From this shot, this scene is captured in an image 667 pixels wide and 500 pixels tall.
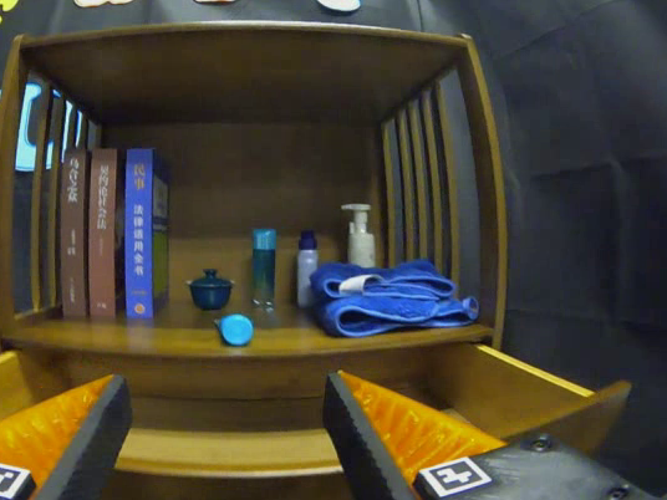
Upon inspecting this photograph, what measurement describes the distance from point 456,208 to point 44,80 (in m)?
0.58

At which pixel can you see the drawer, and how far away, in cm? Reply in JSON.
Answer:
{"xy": [233, 450], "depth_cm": 34.7}

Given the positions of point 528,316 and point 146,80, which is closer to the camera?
point 146,80

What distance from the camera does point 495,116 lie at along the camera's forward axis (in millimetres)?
1027

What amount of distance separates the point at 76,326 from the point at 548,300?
964 millimetres

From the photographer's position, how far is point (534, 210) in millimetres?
938

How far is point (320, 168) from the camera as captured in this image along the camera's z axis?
2.417 ft

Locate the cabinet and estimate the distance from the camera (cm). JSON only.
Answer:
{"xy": [240, 188], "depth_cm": 70.3}

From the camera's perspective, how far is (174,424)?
0.39 metres

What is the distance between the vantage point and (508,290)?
1.02 metres

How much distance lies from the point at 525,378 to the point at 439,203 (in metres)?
0.31

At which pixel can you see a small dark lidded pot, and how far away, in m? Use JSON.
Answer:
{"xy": [212, 289], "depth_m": 0.586}

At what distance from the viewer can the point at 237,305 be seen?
2.140ft

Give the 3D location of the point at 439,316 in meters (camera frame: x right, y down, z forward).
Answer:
(0.126, 0.089, 0.460)

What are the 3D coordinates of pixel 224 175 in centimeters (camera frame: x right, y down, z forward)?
(-19.1, -15.1, 69.6)

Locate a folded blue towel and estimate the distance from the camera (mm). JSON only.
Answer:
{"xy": [390, 309], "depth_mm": 445}

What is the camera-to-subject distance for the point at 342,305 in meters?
0.44

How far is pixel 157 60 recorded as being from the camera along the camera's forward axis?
0.40 meters

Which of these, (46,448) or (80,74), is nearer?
(46,448)

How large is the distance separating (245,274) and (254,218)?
0.379ft

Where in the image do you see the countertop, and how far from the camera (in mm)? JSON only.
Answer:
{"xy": [122, 333], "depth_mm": 408}

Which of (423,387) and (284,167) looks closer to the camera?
(423,387)
